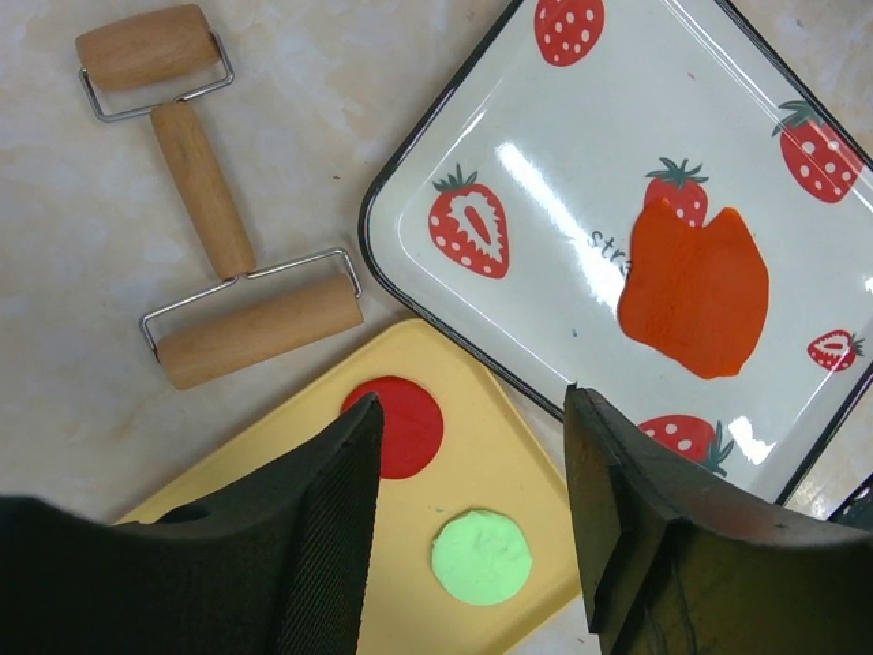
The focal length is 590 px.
1. Tell me how much farther the gripper must advance to line up with the round green clay disc.
5.1 centimetres
2. What's the range from the camera to the wooden roller at 308,314?
31.5 centimetres
3. Do you need to move left to be aligned with the wooden roller at 308,314?
yes
